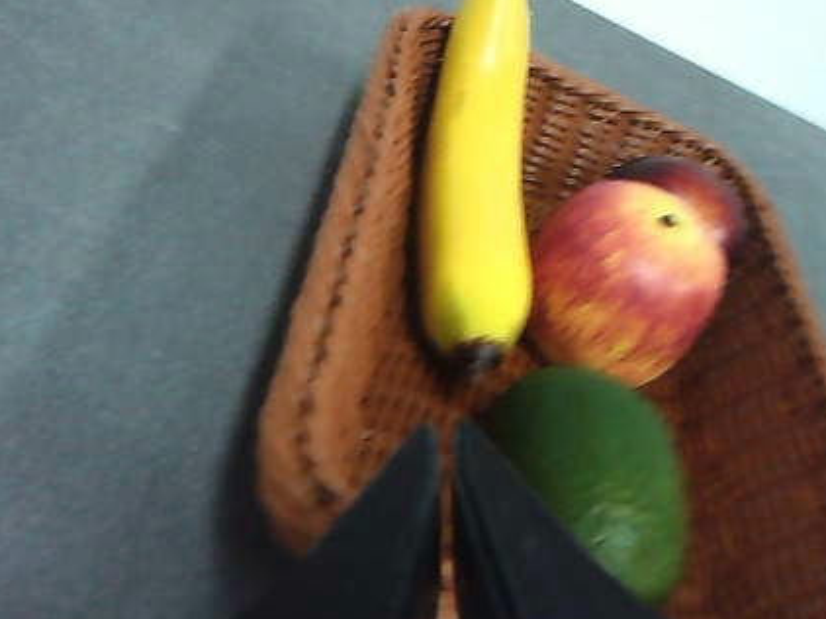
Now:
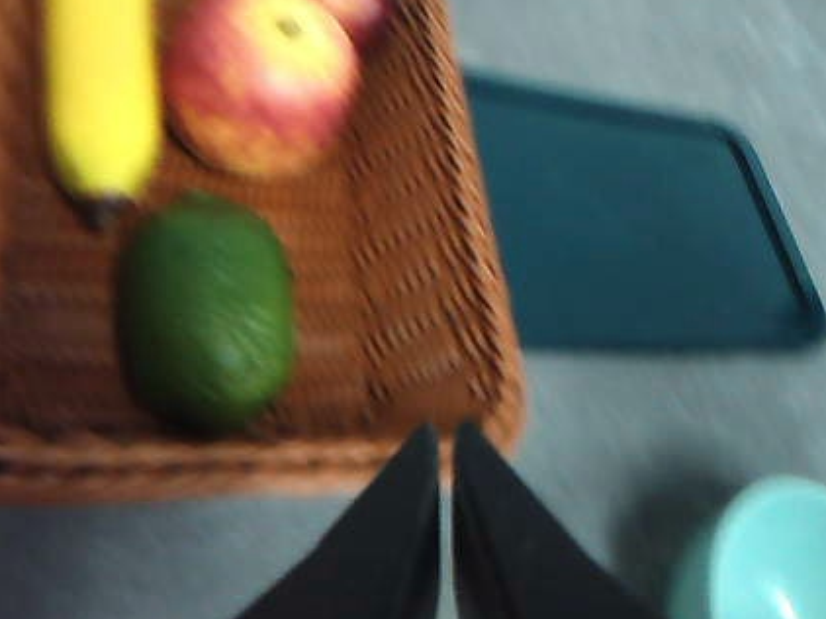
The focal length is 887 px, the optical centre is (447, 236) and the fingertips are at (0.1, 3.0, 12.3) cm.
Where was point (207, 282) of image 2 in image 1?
[601, 434]
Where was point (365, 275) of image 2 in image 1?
[719, 524]
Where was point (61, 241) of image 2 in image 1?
[412, 401]
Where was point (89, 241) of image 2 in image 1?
[437, 407]
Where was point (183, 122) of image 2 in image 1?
[546, 311]
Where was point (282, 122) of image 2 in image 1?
[656, 317]
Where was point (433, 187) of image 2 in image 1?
[805, 421]
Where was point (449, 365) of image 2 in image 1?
out of view
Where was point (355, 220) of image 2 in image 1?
[701, 461]
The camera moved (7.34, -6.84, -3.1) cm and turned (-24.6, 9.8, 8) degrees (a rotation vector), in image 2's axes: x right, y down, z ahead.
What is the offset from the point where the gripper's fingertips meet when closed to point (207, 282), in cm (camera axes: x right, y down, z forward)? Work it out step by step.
Same point in image 1: (601, 434)
Lens distortion: small
Without the rotation = (601, 434) rotated by (24.6, -9.8, -8) degrees = (445, 35)
Parallax in y = 35 - 282 = -247 px
Pixels from centre = 35 - 236 = -201 px
Depth = (focal length · move down - pixels from centre · move ahead) / parallax = (887 · (-6.84) - (-201) · (-3.1)) / (-247) = (-6067.08 - 623.1) / (-247) = -6690.18 / (-247) = 27.1 cm
Right of the camera = (x - centre x) · depth / focal length = (207 - 447) · 27.1 / 887 = -7.3 cm
Down from the camera = (y - centre y) · depth / focal length = (282 - 236) · 27.1 / 887 = 1.4 cm
Offset = (right, down, depth) - fingertips = (-7.3, 1.4, 27.1) - (0.1, 3.0, 12.3) = (-7.4, -1.6, 14.8) cm
Would the fingertips close on that exact spot? no
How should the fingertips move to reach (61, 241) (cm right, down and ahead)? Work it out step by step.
Same point in image 1: (412, 401)
Lens distortion: small
Without the rotation = (412, 401) rotated by (24.6, -9.8, -8) degrees = (251, 28)
Parallax in y = 28 - 241 = -213 px
Pixels from centre = 28 - 236 = -208 px
Depth = (focal length · move down - pixels from centre · move ahead) / parallax = (887 · (-6.84) - (-208) · (-3.1)) / (-213) = (-6067.08 - 644.8) / (-213) = -6711.88 / (-213) = 31.5 cm
Right of the camera = (x - centre x) · depth / focal length = (61 - 447) · 31.5 / 887 = -13.7 cm
Down from the camera = (y - centre y) · depth / focal length = (241 - 236) · 31.5 / 887 = 0.2 cm
Offset = (right, down, depth) - fingertips = (-13.7, 0.2, 31.5) - (0.1, 3.0, 12.3) = (-13.8, -2.8, 19.2) cm
Would the fingertips close on that exact spot? no
